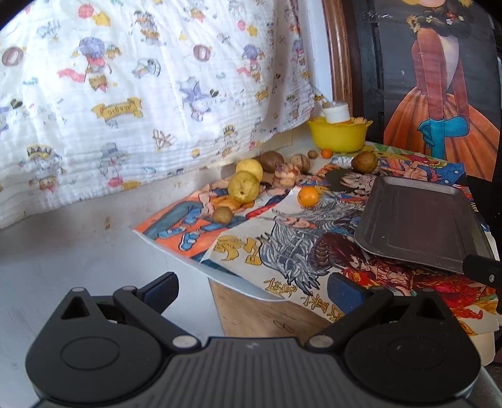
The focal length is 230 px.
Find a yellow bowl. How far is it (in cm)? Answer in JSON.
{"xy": [340, 138], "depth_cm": 61.8}
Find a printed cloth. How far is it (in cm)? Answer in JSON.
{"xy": [119, 95], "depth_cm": 24.3}
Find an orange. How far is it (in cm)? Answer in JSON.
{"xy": [307, 197], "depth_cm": 36.2}
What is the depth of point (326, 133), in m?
0.632
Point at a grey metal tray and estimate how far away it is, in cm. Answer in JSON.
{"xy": [413, 221], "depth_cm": 30.0}
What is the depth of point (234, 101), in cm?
38.9
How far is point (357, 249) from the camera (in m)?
0.254
